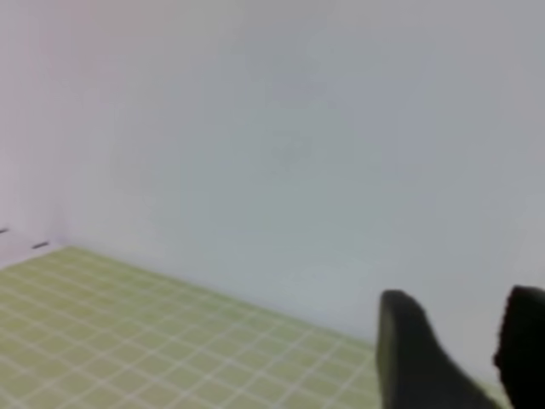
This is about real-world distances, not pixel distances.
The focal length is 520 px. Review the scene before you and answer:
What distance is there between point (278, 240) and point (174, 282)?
0.230m

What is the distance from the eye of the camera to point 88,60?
0.910 m

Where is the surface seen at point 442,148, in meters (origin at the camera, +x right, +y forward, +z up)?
(0.202, 0.588, 0.080)

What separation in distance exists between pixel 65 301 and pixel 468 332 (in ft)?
1.927

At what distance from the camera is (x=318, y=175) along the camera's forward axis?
2.257 ft

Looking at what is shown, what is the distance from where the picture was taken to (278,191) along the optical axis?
0.732 metres

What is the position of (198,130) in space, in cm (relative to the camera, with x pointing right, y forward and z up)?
(-9.9, 79.1, 13.5)

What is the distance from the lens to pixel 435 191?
0.605 metres

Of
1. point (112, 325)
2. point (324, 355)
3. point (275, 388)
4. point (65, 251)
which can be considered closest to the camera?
point (275, 388)

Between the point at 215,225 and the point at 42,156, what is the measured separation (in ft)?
1.529

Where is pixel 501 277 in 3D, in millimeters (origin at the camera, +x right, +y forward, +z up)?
(268, 588, -65)

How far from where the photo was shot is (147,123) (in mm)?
855

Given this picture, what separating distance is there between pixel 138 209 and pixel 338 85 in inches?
17.58

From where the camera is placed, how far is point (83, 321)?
2.462 feet

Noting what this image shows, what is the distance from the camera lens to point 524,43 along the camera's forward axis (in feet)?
1.699

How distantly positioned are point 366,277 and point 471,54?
29.7cm

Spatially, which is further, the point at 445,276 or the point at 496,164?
the point at 445,276

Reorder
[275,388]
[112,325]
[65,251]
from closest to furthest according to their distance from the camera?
1. [275,388]
2. [112,325]
3. [65,251]

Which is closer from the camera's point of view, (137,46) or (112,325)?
(112,325)

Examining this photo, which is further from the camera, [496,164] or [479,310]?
[479,310]

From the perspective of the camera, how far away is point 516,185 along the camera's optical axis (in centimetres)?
55.4

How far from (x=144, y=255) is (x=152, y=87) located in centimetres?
29.9

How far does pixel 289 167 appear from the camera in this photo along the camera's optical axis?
0.712m
